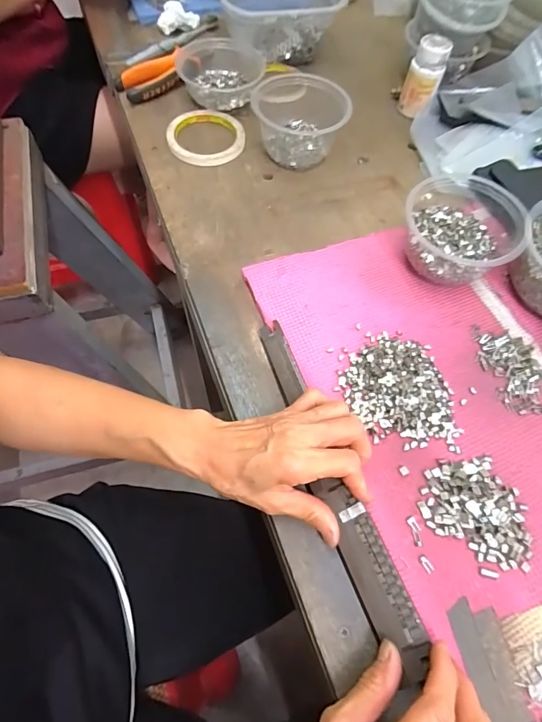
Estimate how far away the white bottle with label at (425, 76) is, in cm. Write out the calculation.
Endpoints: (440, 35), (407, 117)
True span: about 11.8 cm
Span in pixels = sqrt((440 - 407)^2 + (117 - 35)^2) = 88 px
Focal length: about 400 px
Distance from the camera = focal length * true span / span in pixels = 400 * 11.8 / 88 = 53.6 cm
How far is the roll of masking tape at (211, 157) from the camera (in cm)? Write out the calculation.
Endpoints: (165, 137), (245, 137)
True span: about 10.3 cm
Span in pixels = 245 - 165 = 80 px
Distance from the camera = focal length * true span / span in pixels = 400 * 10.3 / 80 = 51.5 cm
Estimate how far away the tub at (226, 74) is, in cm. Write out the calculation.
Endpoints: (175, 68), (266, 68)
True span: about 12.1 cm
Span in pixels = 266 - 175 = 91 px
Distance from the camera = focal length * true span / span in pixels = 400 * 12.1 / 91 = 53.2 cm
